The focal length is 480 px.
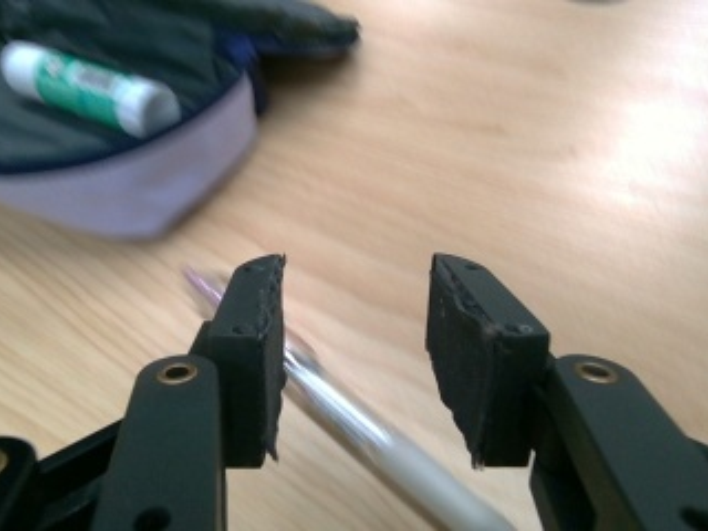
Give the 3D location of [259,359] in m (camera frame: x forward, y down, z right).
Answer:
(0.071, 0.014, -0.014)

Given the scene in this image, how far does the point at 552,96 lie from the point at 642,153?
5.2 cm

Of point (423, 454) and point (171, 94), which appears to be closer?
point (423, 454)

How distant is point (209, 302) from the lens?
0.573 ft

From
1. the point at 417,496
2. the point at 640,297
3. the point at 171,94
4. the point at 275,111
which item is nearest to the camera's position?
the point at 417,496

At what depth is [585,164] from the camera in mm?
213

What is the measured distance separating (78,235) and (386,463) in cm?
15.5

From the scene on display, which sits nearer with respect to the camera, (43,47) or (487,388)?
(487,388)

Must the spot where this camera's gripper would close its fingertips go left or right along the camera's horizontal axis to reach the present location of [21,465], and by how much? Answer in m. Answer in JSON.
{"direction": "left", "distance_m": 0.038}

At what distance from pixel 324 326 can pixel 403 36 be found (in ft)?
0.645

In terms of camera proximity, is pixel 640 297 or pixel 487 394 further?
pixel 640 297

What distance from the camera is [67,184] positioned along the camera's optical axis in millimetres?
161

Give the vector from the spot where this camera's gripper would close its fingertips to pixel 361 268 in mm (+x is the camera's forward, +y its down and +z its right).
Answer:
(70, -5, 2)

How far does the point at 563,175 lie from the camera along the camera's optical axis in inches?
8.24

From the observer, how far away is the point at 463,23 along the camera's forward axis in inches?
11.37

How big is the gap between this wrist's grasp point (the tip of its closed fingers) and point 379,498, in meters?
0.063

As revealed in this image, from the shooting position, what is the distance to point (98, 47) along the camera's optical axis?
25.9cm

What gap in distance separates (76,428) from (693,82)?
306 millimetres

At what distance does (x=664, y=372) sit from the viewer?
0.156m

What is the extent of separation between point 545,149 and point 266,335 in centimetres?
18.7

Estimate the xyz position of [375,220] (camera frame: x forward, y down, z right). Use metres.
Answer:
(0.197, -0.018, 0.008)

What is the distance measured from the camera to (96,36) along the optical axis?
0.842 feet

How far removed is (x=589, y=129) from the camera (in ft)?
0.744

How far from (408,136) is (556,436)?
0.180 metres

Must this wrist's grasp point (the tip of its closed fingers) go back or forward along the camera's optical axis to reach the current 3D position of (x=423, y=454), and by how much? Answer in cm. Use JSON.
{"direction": "forward", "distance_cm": 2.9}

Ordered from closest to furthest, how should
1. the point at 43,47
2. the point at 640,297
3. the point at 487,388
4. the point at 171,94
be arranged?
the point at 487,388 < the point at 640,297 < the point at 171,94 < the point at 43,47

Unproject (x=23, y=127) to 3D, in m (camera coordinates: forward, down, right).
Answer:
(0.223, -0.068, -0.163)
